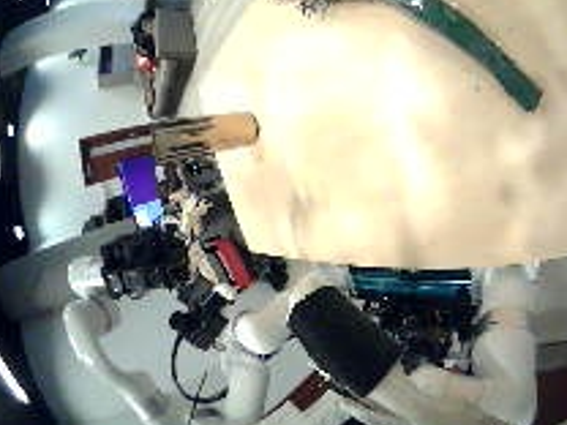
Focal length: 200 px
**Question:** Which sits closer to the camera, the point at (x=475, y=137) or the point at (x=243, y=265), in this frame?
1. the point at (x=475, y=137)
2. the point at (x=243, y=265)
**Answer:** 1

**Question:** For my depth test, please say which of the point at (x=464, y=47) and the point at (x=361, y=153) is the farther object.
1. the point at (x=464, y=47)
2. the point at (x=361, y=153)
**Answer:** 2

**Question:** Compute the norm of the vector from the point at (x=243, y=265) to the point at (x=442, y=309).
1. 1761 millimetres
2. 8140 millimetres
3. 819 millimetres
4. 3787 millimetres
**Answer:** 1

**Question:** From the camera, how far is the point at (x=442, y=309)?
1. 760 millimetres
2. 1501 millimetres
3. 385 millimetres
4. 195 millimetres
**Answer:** 3

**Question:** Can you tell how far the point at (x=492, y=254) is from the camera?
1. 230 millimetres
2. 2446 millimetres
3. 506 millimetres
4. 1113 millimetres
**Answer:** 1

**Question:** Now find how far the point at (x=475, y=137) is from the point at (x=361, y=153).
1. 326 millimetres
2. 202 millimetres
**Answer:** 2

